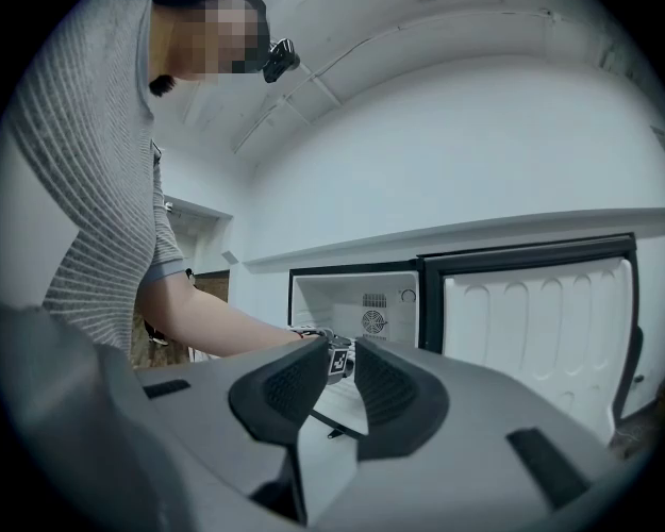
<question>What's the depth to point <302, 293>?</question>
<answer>around 53.7 centimetres</answer>
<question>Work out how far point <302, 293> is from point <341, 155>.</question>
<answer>around 125.7 centimetres</answer>
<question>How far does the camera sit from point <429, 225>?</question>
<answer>around 79.2 centimetres</answer>
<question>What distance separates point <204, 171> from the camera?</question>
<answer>around 175.4 centimetres</answer>
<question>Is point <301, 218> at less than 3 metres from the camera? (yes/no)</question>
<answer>yes</answer>
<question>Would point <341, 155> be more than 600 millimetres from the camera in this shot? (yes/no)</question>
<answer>yes</answer>
